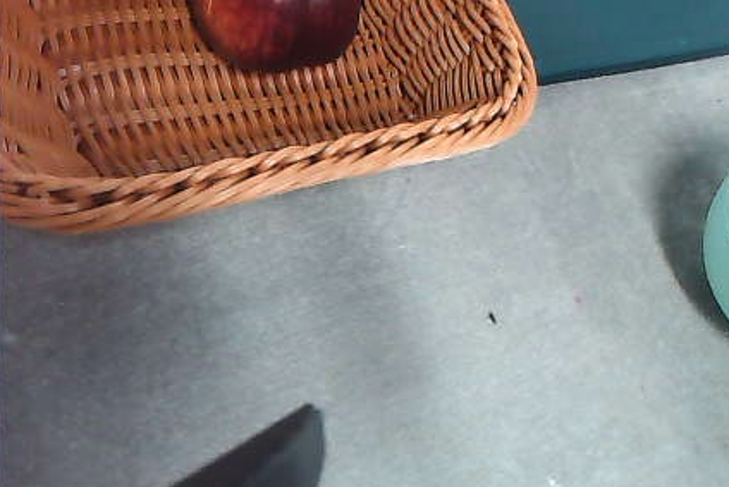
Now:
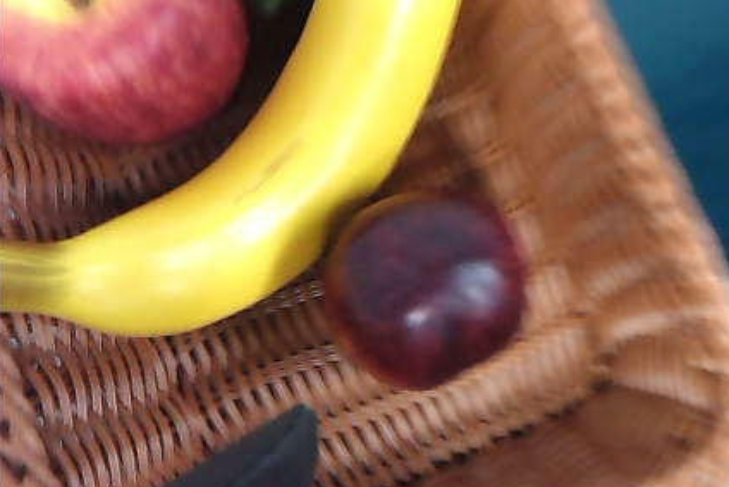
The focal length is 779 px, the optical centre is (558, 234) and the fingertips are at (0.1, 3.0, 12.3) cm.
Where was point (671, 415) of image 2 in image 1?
[464, 102]
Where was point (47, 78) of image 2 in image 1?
out of view
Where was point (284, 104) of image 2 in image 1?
out of view
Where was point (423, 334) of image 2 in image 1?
out of view
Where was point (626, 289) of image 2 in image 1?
[435, 33]
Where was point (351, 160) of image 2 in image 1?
out of view
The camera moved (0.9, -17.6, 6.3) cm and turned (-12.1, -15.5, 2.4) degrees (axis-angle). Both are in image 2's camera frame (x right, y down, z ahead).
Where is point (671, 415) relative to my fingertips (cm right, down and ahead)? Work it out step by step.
Match in image 1: (464, 102)
Lens distortion: small
Corrected for the turn = (464, 102) rotated by (12.1, 15.5, -2.4) degrees = (668, -78)
Disparity in y = -78 - 415 = -493 px
Pixels from centre = -78 - 234 = -312 px
Depth = (focal length * move down - pixels from centre * move ahead) / disparity = (779 * (-17.6) - (-312) * 6.3) / (-493) = (-13710.4 - (-1965.6)) / (-493) = -11744.8 / (-493) = 23.8 cm
Right of the camera = (x - centre x) * depth / focal length = (671 - 558) * 23.8 / 779 = 3.5 cm
Down from the camera = (y - centre y) * depth / focal length = (415 - 234) * 23.8 / 779 = 5.5 cm
From the fingertips = (right, down, depth) - fingertips = (3.5, 5.5, 23.8) - (0.1, 3.0, 12.3) = (3.4, 2.5, 11.5) cm
Between the fingers? no
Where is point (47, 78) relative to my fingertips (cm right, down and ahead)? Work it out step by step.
Match in image 1: out of view, so can't triangulate
Estimated depth ~ 20.9 cm
Right of the camera = (x - centre x) * depth / focal length = (47 - 558) * 20.9 / 779 = -13.7 cm
Down from the camera = (y - centre y) * depth / focal length = (78 - 234) * 20.9 / 779 = -4.2 cm
From the fingertips = (right, down, depth) - fingertips = (-13.7, -4.2, 20.9) - (0.1, 3.0, 12.3) = (-13.8, -7.2, 8.6) cm
Between the fingers? no
